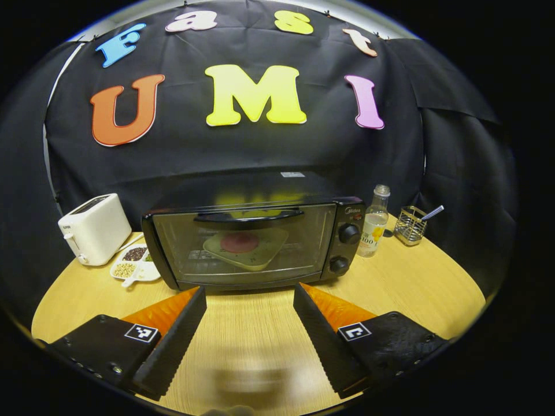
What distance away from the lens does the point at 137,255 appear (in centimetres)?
34.9

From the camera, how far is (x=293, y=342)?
0.680ft

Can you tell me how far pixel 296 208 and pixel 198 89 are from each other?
555mm

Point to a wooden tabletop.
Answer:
[403,282]

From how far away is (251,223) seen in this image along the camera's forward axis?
0.714ft

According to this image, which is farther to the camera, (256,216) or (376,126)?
(376,126)

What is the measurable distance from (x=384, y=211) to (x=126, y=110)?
834 millimetres

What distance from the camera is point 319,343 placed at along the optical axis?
80 millimetres

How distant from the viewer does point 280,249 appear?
0.896 feet

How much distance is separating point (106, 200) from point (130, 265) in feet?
0.712

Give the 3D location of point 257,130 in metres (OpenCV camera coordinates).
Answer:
(-0.057, -0.287, 0.548)

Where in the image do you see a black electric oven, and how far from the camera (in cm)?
(253, 242), 26.1 cm

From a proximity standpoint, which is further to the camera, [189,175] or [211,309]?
[189,175]

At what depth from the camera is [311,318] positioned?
102 mm

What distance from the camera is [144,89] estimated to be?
371mm

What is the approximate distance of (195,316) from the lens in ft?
0.339

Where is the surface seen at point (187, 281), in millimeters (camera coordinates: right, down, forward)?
(-152, 146, 268)

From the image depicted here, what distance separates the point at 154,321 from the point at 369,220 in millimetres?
420

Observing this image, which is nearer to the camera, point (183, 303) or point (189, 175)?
point (183, 303)
